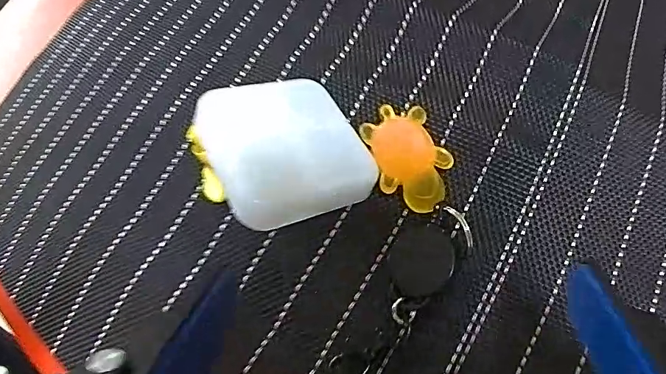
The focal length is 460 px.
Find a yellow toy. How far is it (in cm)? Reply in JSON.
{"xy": [407, 157], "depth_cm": 16.7}
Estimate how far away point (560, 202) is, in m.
0.168
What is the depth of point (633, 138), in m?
0.177
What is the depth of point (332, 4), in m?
0.216
